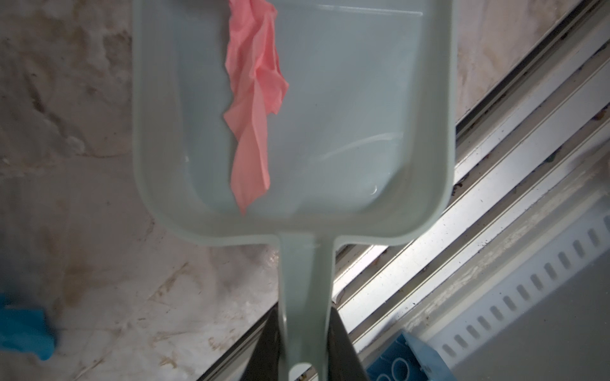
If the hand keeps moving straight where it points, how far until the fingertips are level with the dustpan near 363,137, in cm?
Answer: 4.5 cm
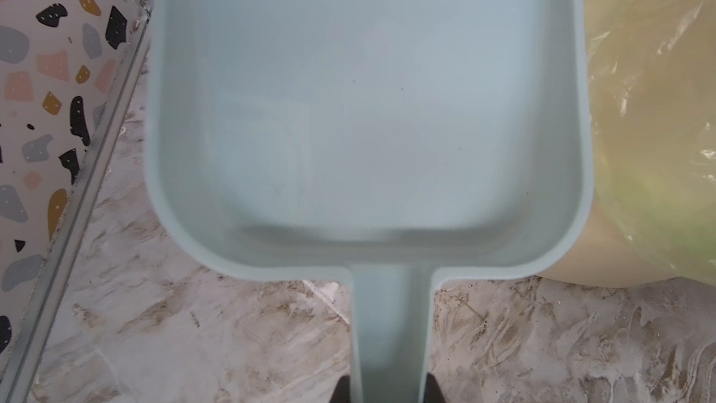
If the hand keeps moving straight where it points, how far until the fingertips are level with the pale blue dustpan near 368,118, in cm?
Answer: 5.0 cm
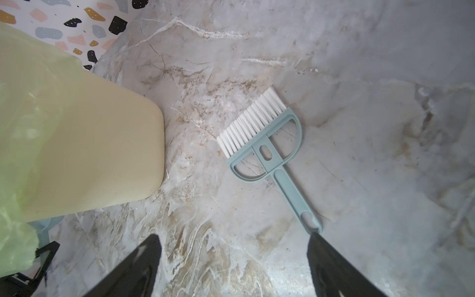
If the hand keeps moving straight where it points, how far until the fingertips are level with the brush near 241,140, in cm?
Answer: 15.2 cm
